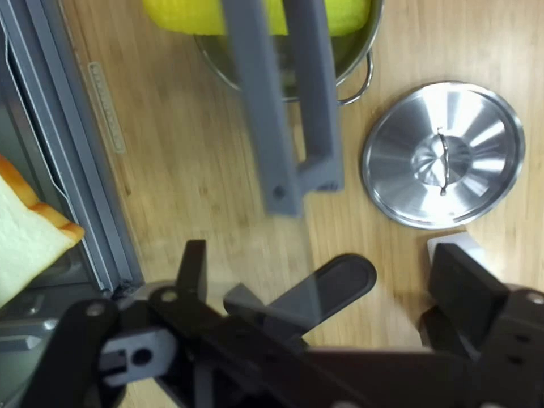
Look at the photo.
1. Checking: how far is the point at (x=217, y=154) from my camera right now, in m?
roughly 0.355 meters
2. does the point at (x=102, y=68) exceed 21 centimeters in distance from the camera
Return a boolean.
true
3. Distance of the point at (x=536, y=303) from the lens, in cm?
roughly 11.8 centimeters
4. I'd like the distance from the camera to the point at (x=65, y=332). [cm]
roughly 9.5 centimeters
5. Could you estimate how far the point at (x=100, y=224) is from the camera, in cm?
roughly 30.1 centimeters
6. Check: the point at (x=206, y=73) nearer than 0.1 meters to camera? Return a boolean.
false
